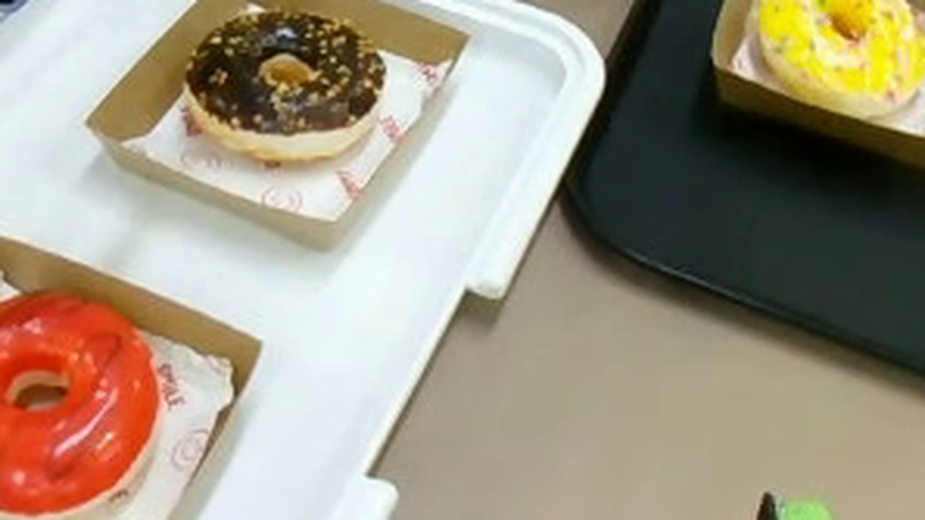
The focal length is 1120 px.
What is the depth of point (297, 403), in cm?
44.4
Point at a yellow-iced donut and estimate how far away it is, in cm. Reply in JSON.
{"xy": [842, 38], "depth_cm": 53.6}
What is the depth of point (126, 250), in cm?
48.8
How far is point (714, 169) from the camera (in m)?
0.54
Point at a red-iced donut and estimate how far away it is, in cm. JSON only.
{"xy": [20, 453], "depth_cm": 38.6}
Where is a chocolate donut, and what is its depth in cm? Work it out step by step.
Pixel: (281, 85)
Endpoints: (185, 85), (381, 85)
Size in the image = 381 - 185 = 196 px
Actual size: about 9.3 cm
Depth = focal length * actual size / size in the image = 1120 * 9.3 / 196 = 53.1 cm
